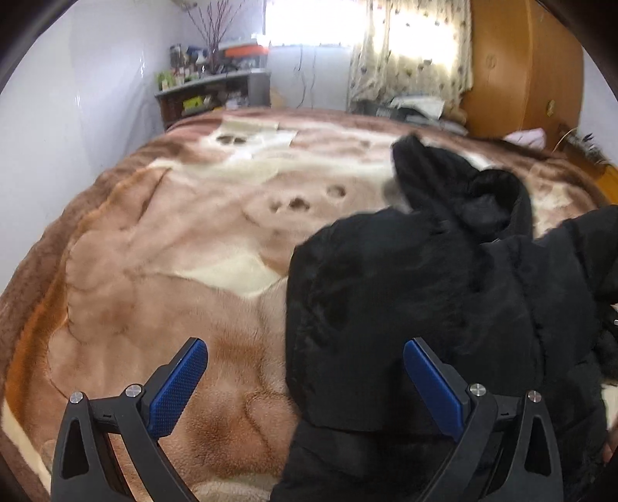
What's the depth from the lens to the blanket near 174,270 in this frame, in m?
0.24m
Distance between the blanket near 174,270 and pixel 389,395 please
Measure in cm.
24cm
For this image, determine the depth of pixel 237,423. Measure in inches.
6in
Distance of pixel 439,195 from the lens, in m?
0.28m
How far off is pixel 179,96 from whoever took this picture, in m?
1.15m
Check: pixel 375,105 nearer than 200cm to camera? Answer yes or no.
yes
